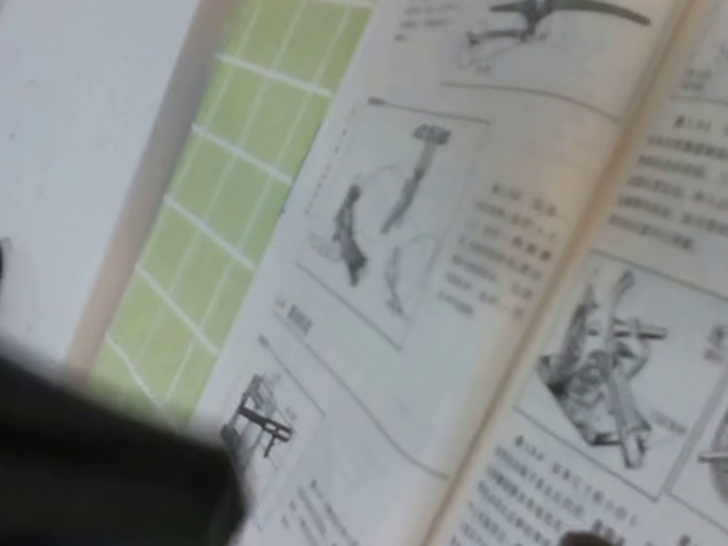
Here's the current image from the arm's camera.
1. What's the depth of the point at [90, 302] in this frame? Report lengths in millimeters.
Around 578 mm.
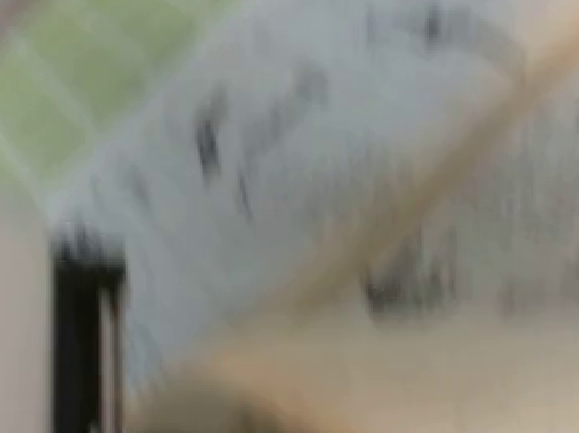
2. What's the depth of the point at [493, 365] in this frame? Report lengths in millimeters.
Around 262 mm.
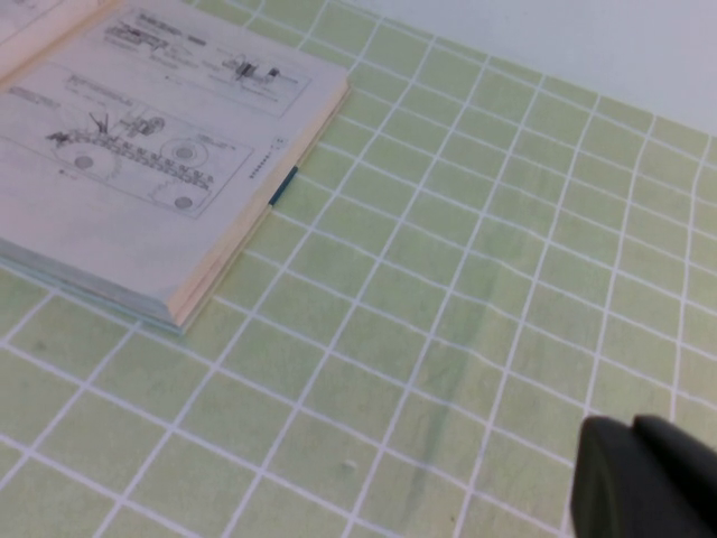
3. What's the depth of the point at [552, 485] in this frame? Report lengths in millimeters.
Around 343 mm.
